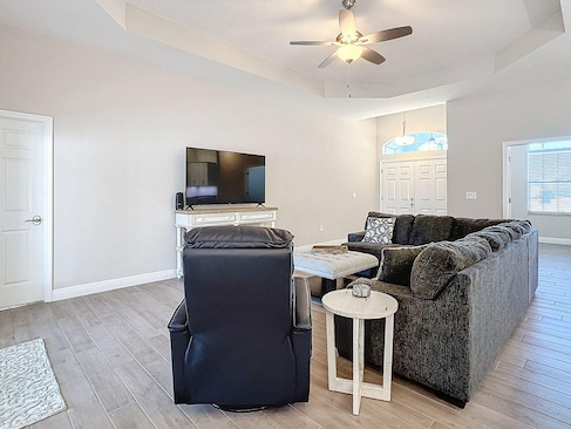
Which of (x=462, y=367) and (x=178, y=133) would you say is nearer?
(x=462, y=367)

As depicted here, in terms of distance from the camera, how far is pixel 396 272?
7.34 feet

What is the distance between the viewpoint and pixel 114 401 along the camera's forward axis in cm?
203

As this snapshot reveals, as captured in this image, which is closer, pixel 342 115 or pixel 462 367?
pixel 462 367

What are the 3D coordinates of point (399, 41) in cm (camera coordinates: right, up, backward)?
(152, 231, -398)

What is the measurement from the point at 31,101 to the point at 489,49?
5.88 m

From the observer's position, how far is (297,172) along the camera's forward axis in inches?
253

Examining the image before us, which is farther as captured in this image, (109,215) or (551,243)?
(551,243)

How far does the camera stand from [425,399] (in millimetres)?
1955

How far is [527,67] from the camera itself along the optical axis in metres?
4.17

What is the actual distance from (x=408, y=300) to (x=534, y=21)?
3.83 m

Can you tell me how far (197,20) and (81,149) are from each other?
2094mm

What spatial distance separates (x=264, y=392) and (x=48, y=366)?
170 centimetres

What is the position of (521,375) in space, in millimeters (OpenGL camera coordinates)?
(1625, -1100, -2165)

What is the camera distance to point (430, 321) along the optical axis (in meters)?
1.93

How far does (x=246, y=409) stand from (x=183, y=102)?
13.7ft

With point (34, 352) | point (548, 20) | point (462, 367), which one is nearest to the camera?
point (462, 367)

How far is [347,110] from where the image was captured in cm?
655

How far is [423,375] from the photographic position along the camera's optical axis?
2004mm

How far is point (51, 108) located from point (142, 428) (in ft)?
11.7

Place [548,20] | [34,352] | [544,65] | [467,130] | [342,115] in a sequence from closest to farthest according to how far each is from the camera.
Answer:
[34,352] → [548,20] → [544,65] → [467,130] → [342,115]

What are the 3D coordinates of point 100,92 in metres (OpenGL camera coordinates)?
(-2.33, 1.56, -3.98)

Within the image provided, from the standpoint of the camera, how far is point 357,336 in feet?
5.83
